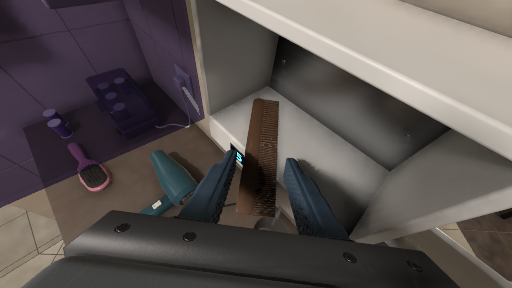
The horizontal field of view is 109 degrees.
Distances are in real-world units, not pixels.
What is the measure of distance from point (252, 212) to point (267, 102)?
0.546 ft

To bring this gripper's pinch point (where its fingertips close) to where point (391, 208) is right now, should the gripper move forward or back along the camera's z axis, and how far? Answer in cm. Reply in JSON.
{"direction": "back", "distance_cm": 6.2}

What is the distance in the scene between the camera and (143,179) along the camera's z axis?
1.943ft

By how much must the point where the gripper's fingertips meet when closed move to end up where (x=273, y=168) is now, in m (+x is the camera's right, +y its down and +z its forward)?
(0.015, 0.006, 0.006)

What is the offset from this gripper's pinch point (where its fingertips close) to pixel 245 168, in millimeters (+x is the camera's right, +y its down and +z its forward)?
(-17, 5, 1)

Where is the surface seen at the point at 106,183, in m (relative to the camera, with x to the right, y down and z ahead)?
(-0.454, 0.120, 0.558)

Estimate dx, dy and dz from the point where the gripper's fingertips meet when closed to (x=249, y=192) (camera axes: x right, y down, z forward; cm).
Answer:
(-1.2, 2.8, -1.5)

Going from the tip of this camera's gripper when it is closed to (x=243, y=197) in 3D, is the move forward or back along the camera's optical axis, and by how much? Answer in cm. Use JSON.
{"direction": "back", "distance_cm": 1.9}

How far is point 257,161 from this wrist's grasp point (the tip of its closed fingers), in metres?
0.009

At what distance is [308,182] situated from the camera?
0.147 metres

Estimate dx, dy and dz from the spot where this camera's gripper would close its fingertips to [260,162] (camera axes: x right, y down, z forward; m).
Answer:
(0.000, 0.000, 0.010)

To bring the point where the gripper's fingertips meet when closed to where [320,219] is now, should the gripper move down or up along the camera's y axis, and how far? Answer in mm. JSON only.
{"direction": "down", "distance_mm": 20}

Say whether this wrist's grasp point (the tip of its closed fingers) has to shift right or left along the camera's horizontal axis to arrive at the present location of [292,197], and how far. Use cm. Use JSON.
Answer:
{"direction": "right", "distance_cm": 2.5}

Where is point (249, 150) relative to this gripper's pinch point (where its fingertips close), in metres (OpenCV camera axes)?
(-0.013, -0.014, 0.017)

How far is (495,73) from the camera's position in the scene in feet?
0.285

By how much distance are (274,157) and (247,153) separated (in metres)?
0.033

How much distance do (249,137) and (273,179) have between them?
63 millimetres

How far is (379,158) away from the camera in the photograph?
23.6cm

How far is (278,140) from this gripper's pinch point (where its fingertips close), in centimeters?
5.1

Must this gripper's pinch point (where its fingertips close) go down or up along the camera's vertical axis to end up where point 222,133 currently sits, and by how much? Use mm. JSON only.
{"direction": "up", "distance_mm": 37}
